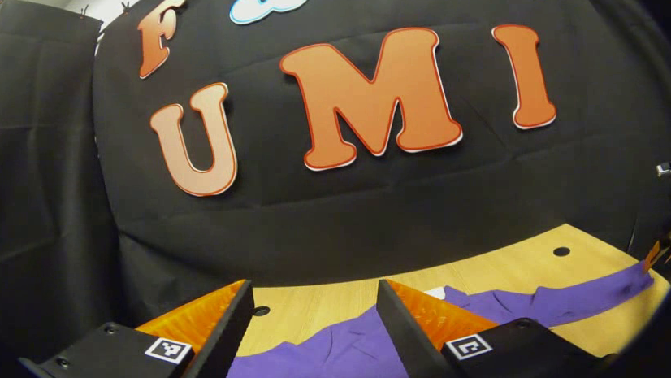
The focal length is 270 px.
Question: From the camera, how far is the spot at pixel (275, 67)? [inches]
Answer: 22.2 inches, roughly.

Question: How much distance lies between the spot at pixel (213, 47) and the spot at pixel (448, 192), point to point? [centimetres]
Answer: About 76.5 centimetres apart.

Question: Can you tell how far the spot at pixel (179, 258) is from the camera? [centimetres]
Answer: Roughly 78.3 centimetres.

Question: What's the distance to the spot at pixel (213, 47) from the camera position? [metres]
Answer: Depth: 0.563 metres.

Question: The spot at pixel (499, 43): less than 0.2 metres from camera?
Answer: nope

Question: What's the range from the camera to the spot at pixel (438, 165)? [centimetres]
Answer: It's roughly 58.4 centimetres from the lens.

